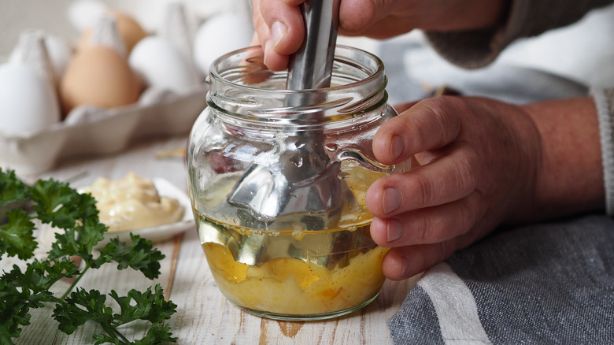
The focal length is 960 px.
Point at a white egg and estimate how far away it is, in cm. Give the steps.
Pixel: (162, 65)
Opposite edges: (134, 47), (197, 84)
Size in pixels = √((197 − 134)² + (84 − 47)²) = 73 px
Physical size ≈ 4.8 cm
Depth = focal length × physical size ÷ size in pixels = 960 × 4.8 ÷ 73 = 63.1 cm
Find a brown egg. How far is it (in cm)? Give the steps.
Pixel: (98, 79)
Opposite edges: (60, 83), (139, 79)
Size in pixels = √((139 − 60)² + (83 − 79)²) = 79 px
Physical size ≈ 5.0 cm
Depth = focal length × physical size ÷ size in pixels = 960 × 5.0 ÷ 79 = 60.8 cm
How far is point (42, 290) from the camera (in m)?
0.381
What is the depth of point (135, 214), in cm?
46.3
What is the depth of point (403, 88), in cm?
65.9
